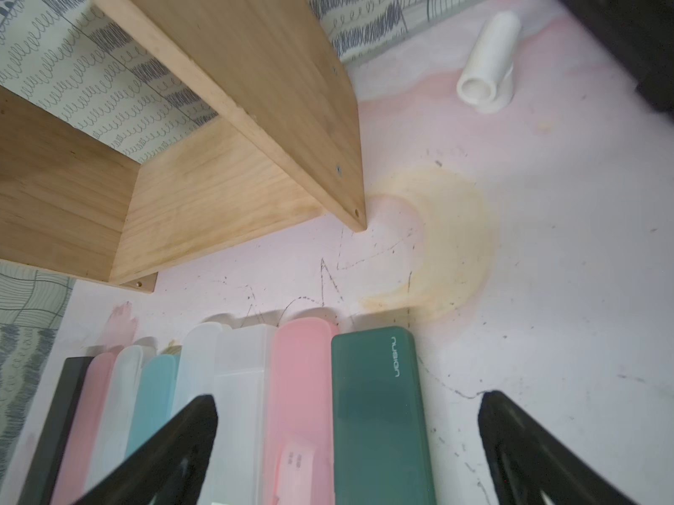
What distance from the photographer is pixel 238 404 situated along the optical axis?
30.1cm

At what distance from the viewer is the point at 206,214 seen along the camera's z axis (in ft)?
1.14

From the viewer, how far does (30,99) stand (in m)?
0.53

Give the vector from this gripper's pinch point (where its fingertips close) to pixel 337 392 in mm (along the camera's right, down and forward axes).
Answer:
(-2, 63, 150)

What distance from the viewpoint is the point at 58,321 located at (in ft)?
2.16

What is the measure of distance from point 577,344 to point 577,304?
0.03 m

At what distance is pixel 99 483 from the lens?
0.07 m

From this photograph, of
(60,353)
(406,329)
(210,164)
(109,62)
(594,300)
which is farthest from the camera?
(60,353)

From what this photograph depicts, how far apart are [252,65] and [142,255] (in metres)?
0.33

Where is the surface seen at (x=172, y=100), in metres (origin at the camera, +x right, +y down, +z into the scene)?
(-0.299, -0.258, 0.516)

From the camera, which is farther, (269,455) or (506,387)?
(269,455)

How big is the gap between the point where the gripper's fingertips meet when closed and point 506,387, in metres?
0.16

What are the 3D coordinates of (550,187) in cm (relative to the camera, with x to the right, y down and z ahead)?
(17.5, -5.0, 22.6)

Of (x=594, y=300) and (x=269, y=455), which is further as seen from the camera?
(x=269, y=455)

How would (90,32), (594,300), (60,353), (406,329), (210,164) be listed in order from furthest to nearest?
(60,353)
(90,32)
(210,164)
(406,329)
(594,300)

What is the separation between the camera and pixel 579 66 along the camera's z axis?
0.798 feet

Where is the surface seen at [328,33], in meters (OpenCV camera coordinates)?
(-0.011, -0.290, 0.394)

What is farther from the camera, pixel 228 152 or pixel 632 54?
pixel 228 152

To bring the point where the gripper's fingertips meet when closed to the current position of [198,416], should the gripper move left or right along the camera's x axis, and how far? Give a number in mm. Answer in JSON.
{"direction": "left", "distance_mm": 46}

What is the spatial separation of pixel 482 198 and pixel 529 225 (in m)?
0.04

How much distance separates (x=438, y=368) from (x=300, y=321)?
13.7 centimetres

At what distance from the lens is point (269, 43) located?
196 millimetres

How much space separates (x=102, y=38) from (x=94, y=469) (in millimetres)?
560

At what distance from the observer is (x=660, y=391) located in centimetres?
16.3

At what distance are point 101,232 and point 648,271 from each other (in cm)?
60.7

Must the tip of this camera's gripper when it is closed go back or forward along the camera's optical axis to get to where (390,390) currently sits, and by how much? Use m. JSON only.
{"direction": "forward", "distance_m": 0.126}

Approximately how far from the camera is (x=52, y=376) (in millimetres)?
566
